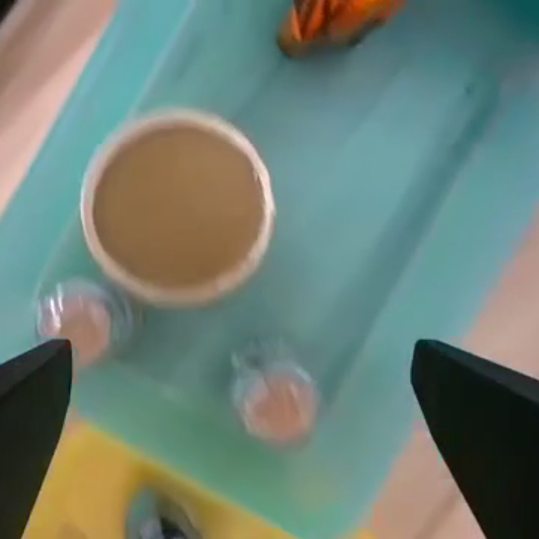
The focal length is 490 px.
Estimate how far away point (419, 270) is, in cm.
25.9
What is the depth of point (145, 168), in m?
0.148
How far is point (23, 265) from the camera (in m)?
0.260
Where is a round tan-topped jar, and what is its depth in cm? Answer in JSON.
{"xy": [178, 205], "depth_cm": 14.9}
